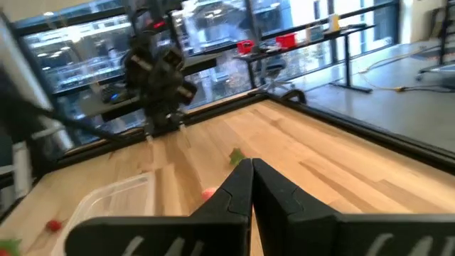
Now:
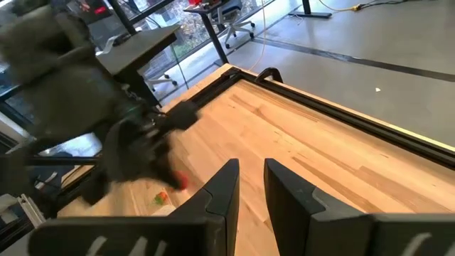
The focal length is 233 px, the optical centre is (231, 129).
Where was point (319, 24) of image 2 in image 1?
[358, 96]
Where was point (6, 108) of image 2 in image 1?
[55, 103]
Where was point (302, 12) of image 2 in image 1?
[343, 83]
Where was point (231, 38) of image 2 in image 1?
hidden
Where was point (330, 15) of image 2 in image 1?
[371, 90]
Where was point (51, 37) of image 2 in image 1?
moved
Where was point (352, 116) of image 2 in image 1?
[378, 133]
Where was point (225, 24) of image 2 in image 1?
[267, 79]
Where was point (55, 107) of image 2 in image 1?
moved
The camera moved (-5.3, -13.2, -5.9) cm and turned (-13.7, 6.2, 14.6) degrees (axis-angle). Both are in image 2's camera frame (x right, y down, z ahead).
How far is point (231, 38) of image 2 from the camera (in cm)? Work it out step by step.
Same point in image 1: hidden, so can't triangulate
Depth by eye ≈ 353.0 cm
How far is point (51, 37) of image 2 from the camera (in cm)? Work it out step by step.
Same point in image 1: it moved, so can't triangulate
Depth by eye ≈ 24.2 cm
